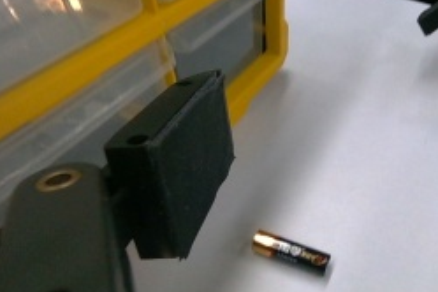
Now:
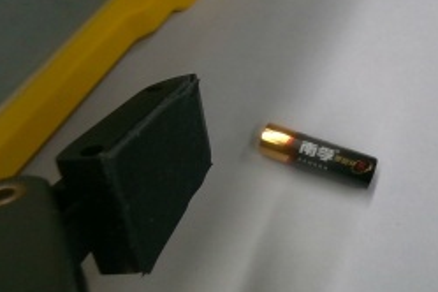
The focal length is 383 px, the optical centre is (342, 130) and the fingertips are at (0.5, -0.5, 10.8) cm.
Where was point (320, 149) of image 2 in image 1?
[292, 248]
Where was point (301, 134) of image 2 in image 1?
[279, 237]
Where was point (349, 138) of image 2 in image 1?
[314, 241]
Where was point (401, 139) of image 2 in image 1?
[350, 244]
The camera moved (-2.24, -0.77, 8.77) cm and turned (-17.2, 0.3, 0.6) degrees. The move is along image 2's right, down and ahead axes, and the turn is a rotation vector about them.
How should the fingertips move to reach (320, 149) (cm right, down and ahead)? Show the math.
Same point in image 1: (292, 248)
Lens distortion: small
Corrected for the turn = (292, 248) rotated by (17.2, -0.3, -0.6) degrees = (293, 130)
Shift in x = 293 - 320 = -27 px
Pixels from centre = 293 - 342 = -49 px
Depth = (focal length * move right - pixels from centre * move ahead) / shift = (383 * (-2.24) - (-49) * 8.77) / (-27) = (-857.92 - (-429.73)) / (-27) = -428.19 / (-27) = 15.9 cm
Right of the camera = (x - centre x) * depth / focal length = (320 - 342) * 15.9 / 383 = -0.9 cm
Down from the camera = (y - centre y) * depth / focal length = (149 - 130) * 15.9 / 383 = 0.8 cm
Offset = (right, down, depth) - fingertips = (-0.9, 0.8, 15.9) - (0.5, -0.5, 10.8) = (-1.4, 1.3, 5.1) cm
Between the fingers? no
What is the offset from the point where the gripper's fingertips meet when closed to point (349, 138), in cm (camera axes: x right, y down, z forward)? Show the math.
Same point in image 1: (314, 241)
Lens distortion: small
Corrected for the turn = (314, 241) rotated by (17.2, -0.3, -0.6) degrees = (314, 123)
Shift in x = 314 - 349 = -35 px
Pixels from centre = 314 - 342 = -28 px
Depth = (focal length * move right - pixels from centre * move ahead) / shift = (383 * (-2.24) - (-28) * 8.77) / (-35) = (-857.92 - (-245.56)) / (-35) = -612.36 / (-35) = 17.5 cm
Right of the camera = (x - centre x) * depth / focal length = (349 - 342) * 17.5 / 383 = 0.3 cm
Down from the camera = (y - centre y) * depth / focal length = (138 - 130) * 17.5 / 383 = 0.4 cm
Offset = (right, down, depth) - fingertips = (0.3, 0.4, 17.5) - (0.5, -0.5, 10.8) = (-0.2, 0.9, 6.7) cm
Between the fingers? no
